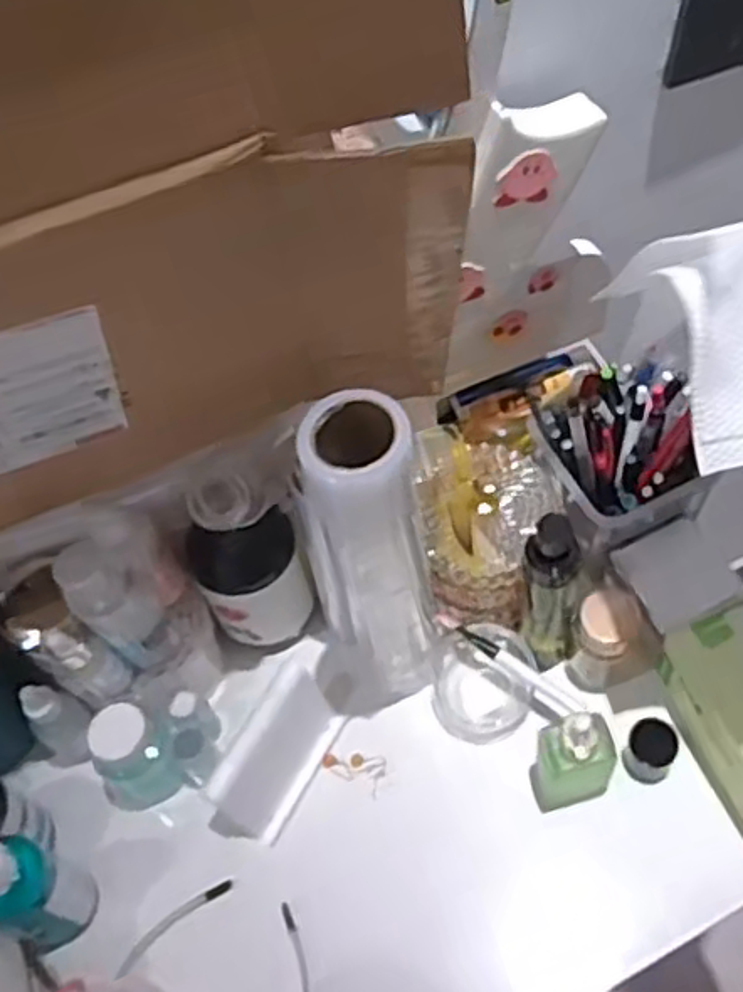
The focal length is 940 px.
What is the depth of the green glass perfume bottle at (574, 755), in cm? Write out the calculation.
Edge pixels: (575, 713), (574, 805)
Physical size ~ 6.0 cm
Size in the image = sqrt((575 - 574)**2 + (805 - 713)**2) = 92 px
Distance = focal length * physical size / size in the image = 940 * 6.0 / 92 = 61.3 cm
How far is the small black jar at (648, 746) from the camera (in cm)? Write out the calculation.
Edge pixels: (651, 715), (651, 784)
Physical size ~ 4.8 cm
Size in the image = 784 - 715 = 69 px
Distance = focal length * physical size / size in the image = 940 * 4.8 / 69 = 65.4 cm
